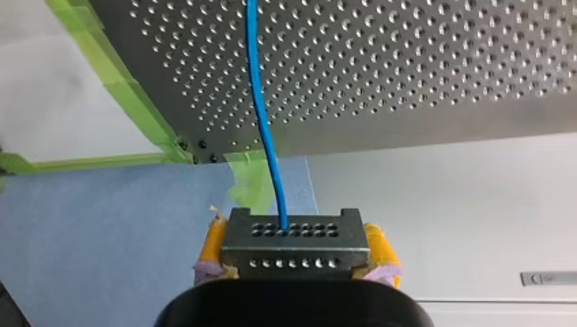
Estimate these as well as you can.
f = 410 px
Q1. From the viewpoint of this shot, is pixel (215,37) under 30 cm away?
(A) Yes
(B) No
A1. B

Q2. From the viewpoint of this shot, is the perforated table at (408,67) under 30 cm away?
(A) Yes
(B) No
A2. B

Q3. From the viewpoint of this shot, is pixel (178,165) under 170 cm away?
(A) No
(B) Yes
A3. B

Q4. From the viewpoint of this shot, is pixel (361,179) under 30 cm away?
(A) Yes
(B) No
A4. B

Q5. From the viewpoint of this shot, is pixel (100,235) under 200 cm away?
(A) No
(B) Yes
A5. B

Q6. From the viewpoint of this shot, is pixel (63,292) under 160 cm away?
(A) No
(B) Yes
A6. B

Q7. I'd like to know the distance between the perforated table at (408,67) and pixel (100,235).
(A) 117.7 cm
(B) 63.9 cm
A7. B

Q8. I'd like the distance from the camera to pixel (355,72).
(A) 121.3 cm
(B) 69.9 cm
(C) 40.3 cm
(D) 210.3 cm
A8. C

